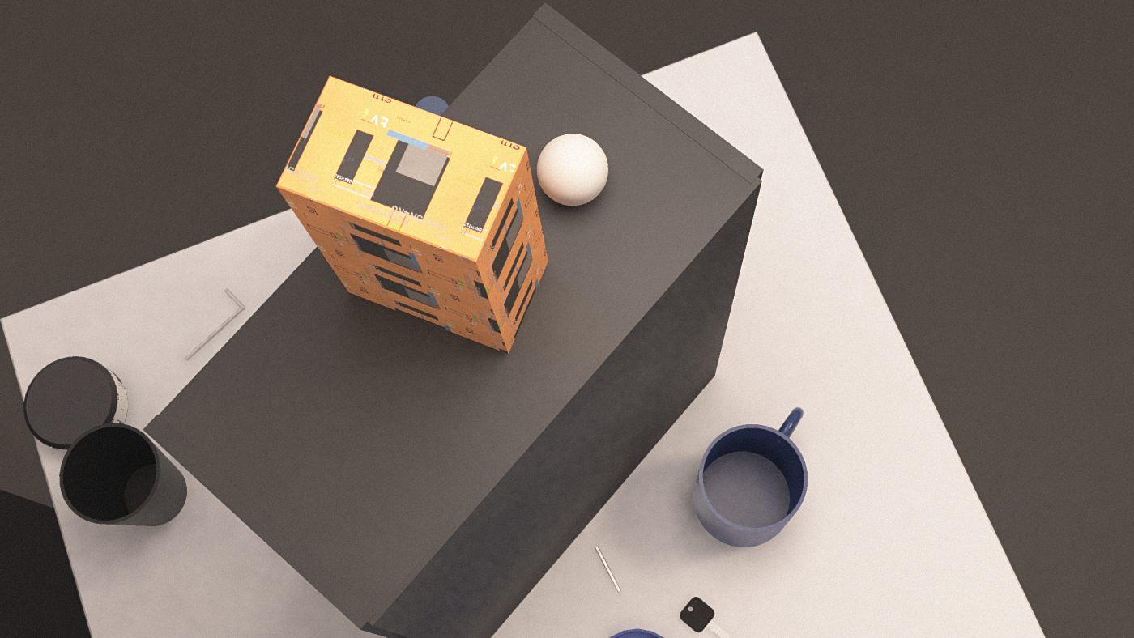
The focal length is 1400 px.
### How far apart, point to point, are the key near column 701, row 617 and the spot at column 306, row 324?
1.8 ft

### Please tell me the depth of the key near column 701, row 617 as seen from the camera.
3.9 ft

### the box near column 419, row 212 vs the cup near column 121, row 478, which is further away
the cup

